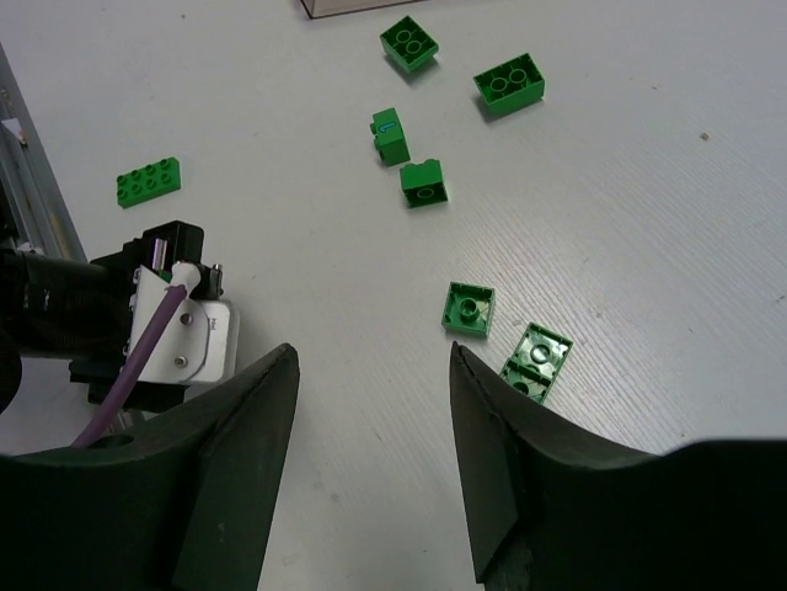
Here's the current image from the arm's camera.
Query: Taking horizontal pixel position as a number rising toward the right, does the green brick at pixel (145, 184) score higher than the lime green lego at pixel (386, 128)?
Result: no
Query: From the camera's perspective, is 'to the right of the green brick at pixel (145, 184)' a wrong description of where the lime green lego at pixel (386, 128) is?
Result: no
